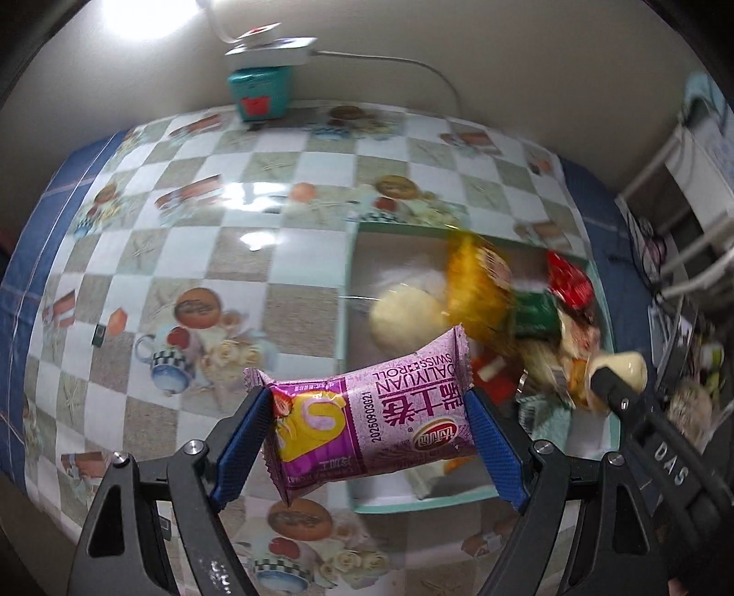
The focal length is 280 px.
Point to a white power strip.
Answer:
(274,54)

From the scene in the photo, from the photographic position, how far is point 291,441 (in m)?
0.097

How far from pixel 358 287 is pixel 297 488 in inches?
6.76

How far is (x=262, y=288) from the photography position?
234mm

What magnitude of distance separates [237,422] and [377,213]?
243mm

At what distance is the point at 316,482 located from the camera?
96 mm

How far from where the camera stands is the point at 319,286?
0.788ft

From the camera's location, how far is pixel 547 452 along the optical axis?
2.55 inches

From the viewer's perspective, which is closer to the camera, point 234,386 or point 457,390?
point 457,390

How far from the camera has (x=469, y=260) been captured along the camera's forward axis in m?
0.196

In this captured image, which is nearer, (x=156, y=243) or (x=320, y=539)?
(x=320, y=539)

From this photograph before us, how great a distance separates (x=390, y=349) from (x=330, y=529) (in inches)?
5.98

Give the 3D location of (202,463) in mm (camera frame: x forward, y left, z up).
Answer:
(64, 48, -43)

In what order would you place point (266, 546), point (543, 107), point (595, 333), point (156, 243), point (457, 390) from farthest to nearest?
point (543, 107) → point (156, 243) → point (595, 333) → point (266, 546) → point (457, 390)

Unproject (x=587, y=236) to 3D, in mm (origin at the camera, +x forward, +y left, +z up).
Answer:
(313, -332, 118)

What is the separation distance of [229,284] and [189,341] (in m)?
0.063

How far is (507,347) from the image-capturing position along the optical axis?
18.7cm

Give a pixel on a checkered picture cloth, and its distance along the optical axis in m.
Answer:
(230,257), 0.241 m

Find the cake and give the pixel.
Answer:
(624,367)

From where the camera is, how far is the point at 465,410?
3.98 inches

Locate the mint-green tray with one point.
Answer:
[349, 303]

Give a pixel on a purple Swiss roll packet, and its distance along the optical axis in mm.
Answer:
[372,413], 98 mm
